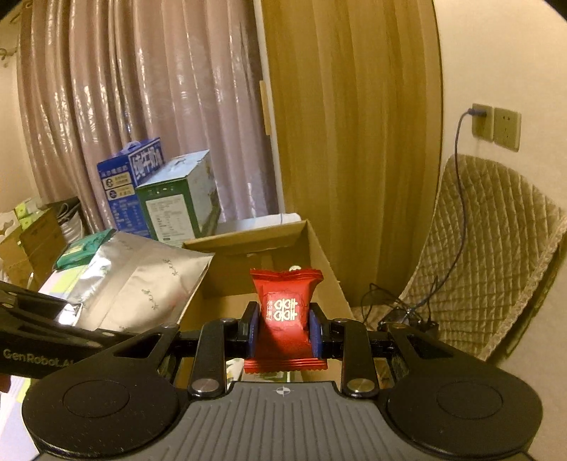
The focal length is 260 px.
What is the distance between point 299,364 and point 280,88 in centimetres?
64.1

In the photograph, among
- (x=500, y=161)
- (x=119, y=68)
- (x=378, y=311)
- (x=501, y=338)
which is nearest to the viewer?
(x=501, y=338)

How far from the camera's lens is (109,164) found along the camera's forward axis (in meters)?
0.476

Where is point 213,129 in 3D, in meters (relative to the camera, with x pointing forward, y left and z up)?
(1.355, 0.388, 0.649)

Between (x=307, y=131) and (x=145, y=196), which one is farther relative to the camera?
(x=307, y=131)

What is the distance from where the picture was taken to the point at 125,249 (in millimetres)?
170

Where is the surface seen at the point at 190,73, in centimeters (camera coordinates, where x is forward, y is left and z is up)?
(118.2, 50.8, 94.7)

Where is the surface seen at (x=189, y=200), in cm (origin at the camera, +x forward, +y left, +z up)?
(53.0, 19.5, 9.4)

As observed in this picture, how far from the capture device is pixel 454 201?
584 mm

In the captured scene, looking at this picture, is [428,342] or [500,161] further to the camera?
[500,161]

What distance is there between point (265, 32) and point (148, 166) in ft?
1.455

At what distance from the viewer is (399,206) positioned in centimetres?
77.5

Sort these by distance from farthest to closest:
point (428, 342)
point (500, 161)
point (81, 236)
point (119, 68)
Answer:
point (81, 236)
point (119, 68)
point (500, 161)
point (428, 342)

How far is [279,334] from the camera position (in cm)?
12.4

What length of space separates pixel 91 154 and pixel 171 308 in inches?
68.23

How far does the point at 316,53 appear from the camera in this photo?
532 mm

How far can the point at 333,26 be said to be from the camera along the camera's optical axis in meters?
0.490

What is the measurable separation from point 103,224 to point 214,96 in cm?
114.1

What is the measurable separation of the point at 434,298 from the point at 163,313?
0.744 metres

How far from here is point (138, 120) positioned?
1262 millimetres

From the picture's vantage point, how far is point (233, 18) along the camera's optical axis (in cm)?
101.5

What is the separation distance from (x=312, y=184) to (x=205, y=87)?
100.3 cm

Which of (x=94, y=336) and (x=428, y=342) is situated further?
(x=94, y=336)
